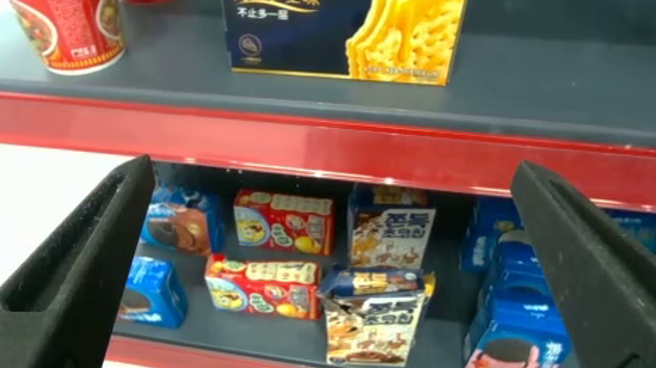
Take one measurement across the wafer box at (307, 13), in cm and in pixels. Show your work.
Real size ≈ 16.7 cm
Edge pixels: (224, 13), (462, 13)
Size in the image = 462 - 224 = 238 px
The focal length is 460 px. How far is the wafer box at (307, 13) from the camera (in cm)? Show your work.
Distance = focal length * real size / size in the image = 460 * 16.7 / 238 = 32.3 cm
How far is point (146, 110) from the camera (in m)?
0.36
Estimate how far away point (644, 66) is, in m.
0.34
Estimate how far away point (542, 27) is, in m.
0.39
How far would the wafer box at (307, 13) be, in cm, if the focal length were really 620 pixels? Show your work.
Distance = focal length * real size / size in the image = 620 * 16.7 / 238 = 43.5 cm
